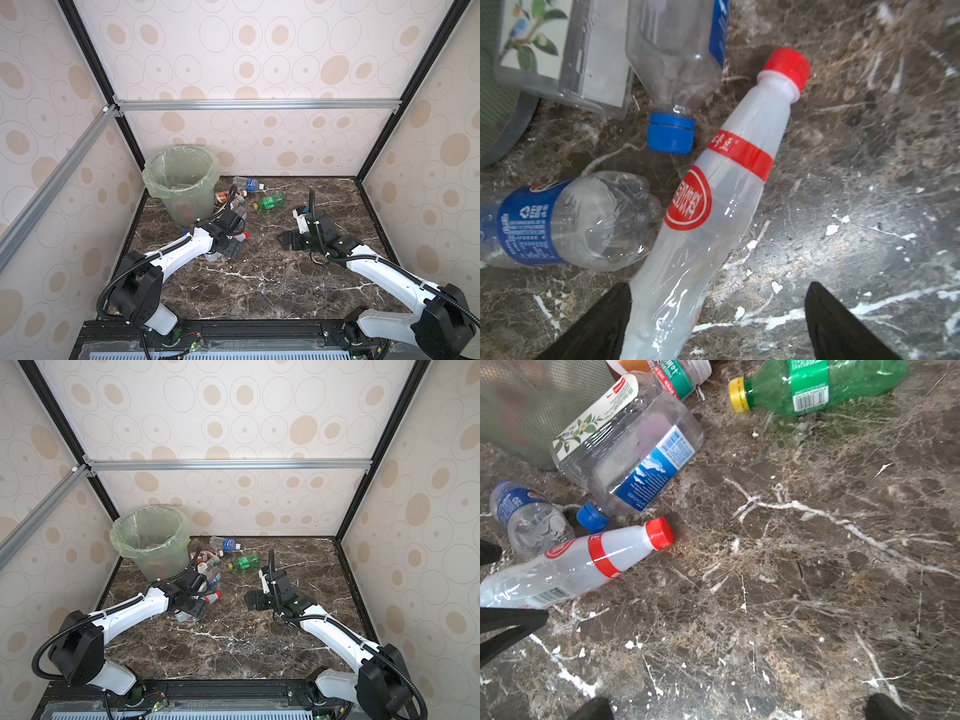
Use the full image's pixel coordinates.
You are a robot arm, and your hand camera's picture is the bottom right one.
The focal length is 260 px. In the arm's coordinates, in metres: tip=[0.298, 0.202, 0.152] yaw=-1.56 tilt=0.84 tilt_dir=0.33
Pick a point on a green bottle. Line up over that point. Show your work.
Green bottle: at (831, 366)
Spot straight below the gripper: (791, 675)
Error right in the image ≈ 0.059 m
Error up in the image ≈ 0.232 m
Image right, in the arm's axes = (cos(yaw), sin(yaw)) = (cos(-1.56), sin(-1.56)) = (0.011, -1.000)
Image up, in the arm's axes = (-sin(yaw), cos(yaw)) = (1.000, 0.011)
Move = error right × image right + error up × image up = 0.059 × (0.011, -1.000) + 0.232 × (1.000, 0.011) = (0.233, -0.056) m
Goal = tip + move = (0.298, 0.202) + (0.233, -0.056) = (0.531, 0.146) m
Distance to move = √(0.233² + (-0.056)²) = 0.240 m
Lined up to begin with (within 0.02 m)? 0.240 ≥ 0.02, so no
